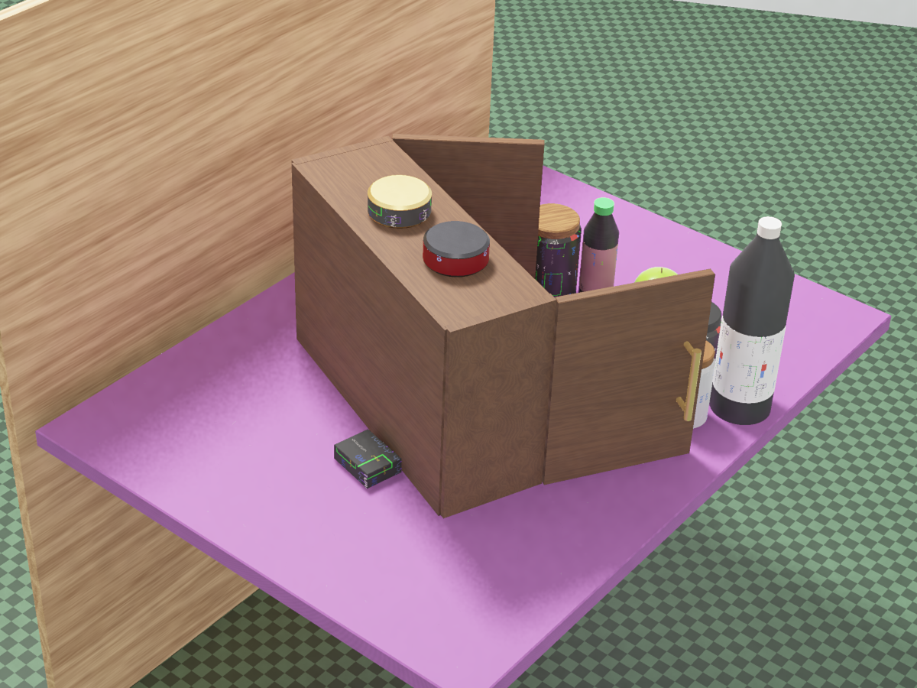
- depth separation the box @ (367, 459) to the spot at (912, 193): 1.90 meters.
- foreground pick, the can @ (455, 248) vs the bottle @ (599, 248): The can.
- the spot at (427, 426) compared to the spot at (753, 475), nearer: The spot at (427, 426).
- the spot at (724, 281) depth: 2.76 meters.
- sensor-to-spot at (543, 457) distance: 2.33 meters.
